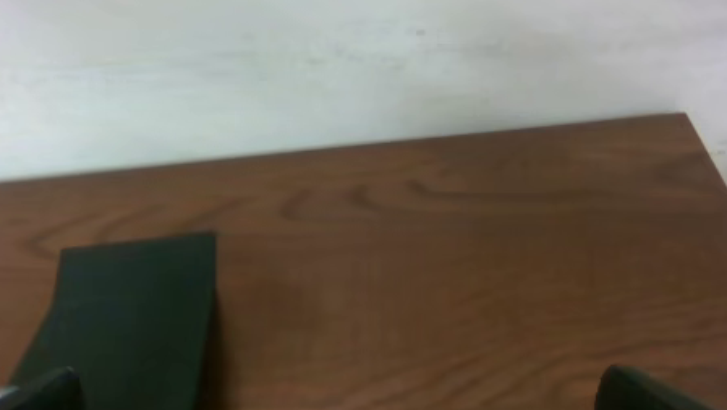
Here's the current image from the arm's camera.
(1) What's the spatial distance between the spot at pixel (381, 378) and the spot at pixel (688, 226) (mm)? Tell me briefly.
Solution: 416 mm
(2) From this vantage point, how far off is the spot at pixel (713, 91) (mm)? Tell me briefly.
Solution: Maybe 734 mm.
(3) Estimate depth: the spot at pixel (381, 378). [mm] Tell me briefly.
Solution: Estimated at 560 mm.
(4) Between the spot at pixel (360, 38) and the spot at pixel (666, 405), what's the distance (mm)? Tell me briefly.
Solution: ~577 mm
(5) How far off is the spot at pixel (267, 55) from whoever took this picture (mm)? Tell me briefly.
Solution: About 613 mm.
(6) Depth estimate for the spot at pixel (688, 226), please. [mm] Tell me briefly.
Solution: 652 mm, roughly.
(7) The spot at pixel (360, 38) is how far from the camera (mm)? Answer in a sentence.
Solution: I'd estimate 609 mm.
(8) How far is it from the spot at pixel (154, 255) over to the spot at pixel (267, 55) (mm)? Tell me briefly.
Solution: Just about 281 mm.
